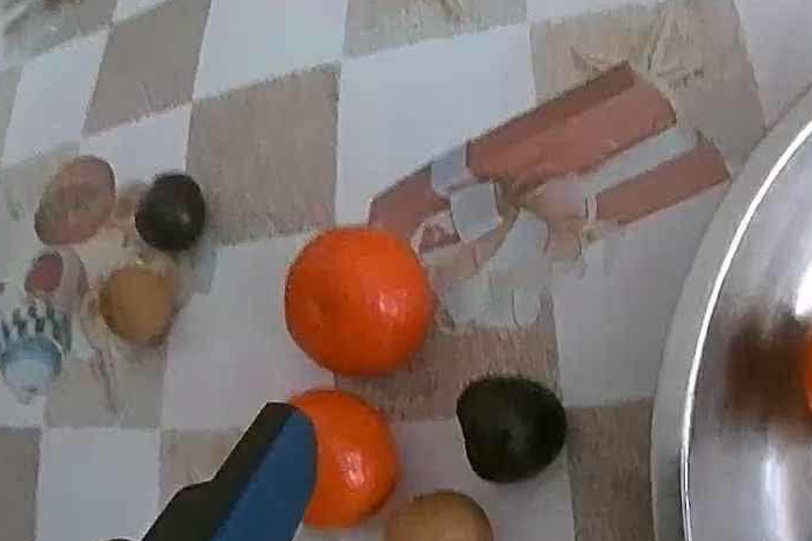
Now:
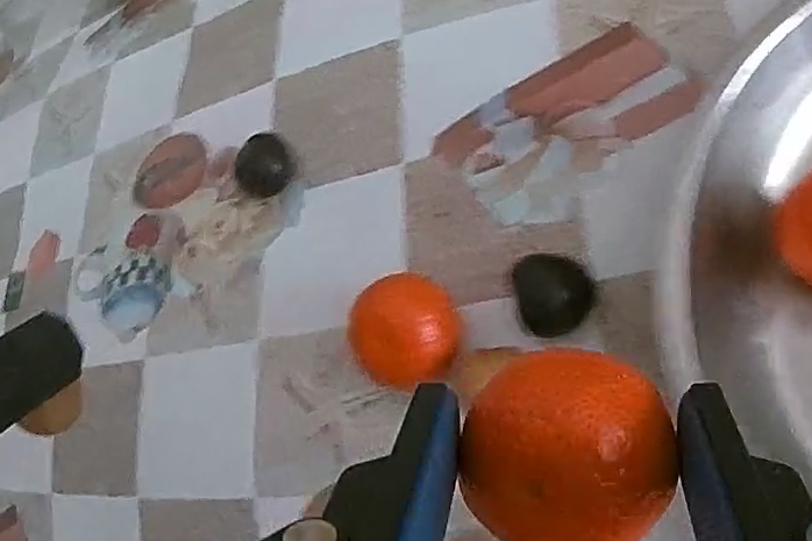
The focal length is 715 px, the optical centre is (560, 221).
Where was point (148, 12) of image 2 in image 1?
[68, 1]
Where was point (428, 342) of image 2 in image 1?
[355, 486]
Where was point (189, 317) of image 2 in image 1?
[88, 386]
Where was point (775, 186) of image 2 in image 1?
[808, 301]
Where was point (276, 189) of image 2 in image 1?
[185, 242]
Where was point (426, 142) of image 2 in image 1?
[363, 203]
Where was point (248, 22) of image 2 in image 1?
[170, 25]
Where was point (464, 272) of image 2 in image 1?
[403, 381]
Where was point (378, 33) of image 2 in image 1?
[316, 52]
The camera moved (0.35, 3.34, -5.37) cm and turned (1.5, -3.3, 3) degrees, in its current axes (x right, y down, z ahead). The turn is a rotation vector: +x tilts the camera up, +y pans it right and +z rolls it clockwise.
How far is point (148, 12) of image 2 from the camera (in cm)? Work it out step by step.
Match in image 1: (68, 1)
Lens distortion: too large to triangulate
Depth ≈ 37.5 cm
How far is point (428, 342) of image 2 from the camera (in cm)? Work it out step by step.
Match in image 1: (355, 486)
Lens distortion: too large to triangulate
Depth ≈ 21.3 cm
